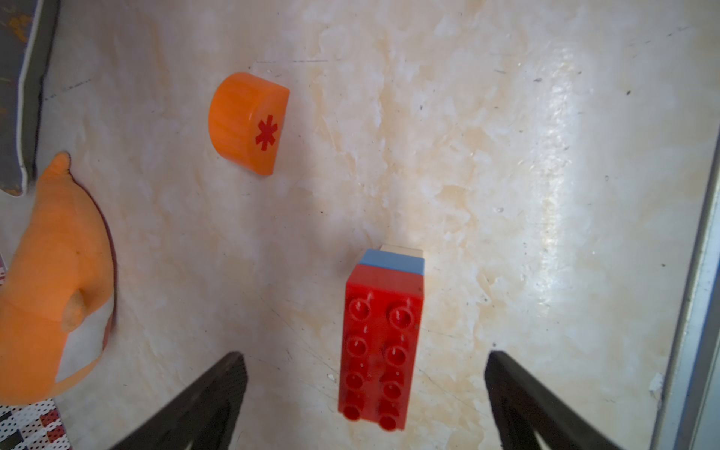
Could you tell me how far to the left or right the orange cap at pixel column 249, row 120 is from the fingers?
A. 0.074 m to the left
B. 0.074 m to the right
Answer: A
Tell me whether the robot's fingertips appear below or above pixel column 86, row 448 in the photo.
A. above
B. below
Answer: A
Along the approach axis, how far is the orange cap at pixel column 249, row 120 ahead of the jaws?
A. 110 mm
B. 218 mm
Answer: A
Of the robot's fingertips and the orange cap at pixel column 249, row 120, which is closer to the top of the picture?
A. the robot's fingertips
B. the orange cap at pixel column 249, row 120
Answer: B
